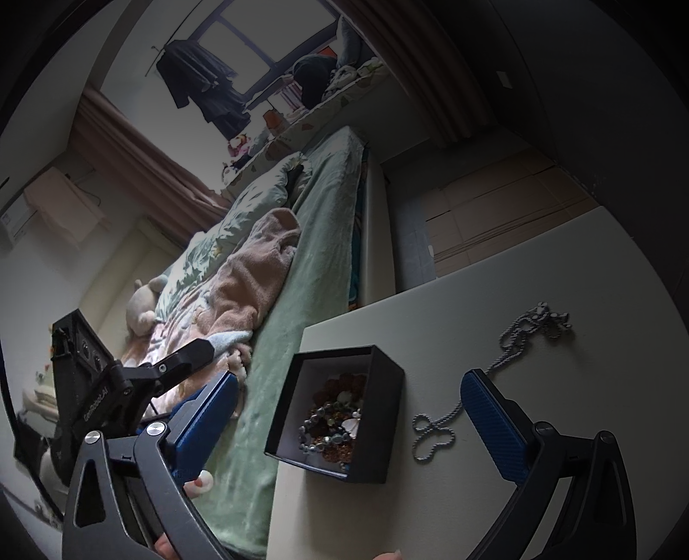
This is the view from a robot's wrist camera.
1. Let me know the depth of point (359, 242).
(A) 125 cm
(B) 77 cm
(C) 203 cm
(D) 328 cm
(B)
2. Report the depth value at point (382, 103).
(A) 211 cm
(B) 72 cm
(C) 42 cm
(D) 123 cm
(D)
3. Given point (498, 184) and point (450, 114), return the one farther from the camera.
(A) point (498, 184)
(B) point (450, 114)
(B)
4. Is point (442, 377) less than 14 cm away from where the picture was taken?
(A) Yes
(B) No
(B)
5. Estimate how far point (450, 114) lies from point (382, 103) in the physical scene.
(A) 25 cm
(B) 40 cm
(B)
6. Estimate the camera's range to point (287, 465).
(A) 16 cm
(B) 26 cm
(B)
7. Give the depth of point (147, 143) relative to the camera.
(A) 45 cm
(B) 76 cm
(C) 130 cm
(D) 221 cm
(C)
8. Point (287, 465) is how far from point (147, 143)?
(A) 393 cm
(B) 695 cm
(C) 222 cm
(C)
